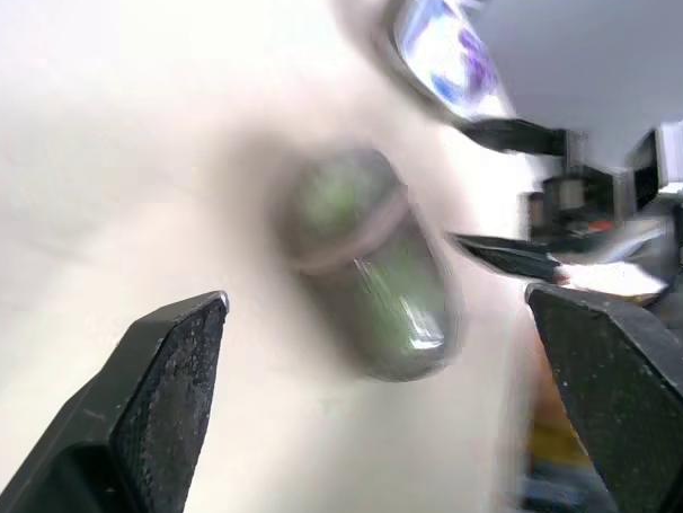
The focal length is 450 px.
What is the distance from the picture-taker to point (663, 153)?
22.8 cm

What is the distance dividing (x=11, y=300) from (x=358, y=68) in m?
0.268

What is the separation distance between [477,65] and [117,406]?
400 mm

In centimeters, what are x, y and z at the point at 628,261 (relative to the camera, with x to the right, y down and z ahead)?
(16.5, 0.3, 25.2)

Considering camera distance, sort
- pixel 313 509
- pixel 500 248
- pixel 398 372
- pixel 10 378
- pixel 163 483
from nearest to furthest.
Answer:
1. pixel 163 483
2. pixel 10 378
3. pixel 313 509
4. pixel 398 372
5. pixel 500 248

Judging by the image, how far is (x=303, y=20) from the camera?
28.5 centimetres

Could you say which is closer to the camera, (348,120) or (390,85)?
(348,120)

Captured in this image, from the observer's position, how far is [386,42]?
34.5 centimetres

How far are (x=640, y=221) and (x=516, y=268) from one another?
2.76 inches

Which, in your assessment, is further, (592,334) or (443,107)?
(443,107)

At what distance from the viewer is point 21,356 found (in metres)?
0.118

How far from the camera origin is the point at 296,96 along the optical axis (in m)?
0.250

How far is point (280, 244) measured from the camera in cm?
19.9

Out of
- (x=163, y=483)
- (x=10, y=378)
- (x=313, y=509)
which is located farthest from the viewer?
(x=313, y=509)

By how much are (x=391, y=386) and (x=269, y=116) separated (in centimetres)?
15.0

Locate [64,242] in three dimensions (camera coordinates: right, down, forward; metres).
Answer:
(-0.086, -0.004, 0.136)

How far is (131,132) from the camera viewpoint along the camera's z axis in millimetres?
166

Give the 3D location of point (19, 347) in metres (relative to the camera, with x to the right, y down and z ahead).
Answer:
(-0.088, 0.025, 0.118)

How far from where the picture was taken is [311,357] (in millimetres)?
190

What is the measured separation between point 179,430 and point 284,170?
0.161m

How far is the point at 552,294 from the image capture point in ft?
0.308

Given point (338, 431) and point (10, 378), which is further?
point (338, 431)

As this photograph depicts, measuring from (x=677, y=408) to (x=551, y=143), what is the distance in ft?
0.857
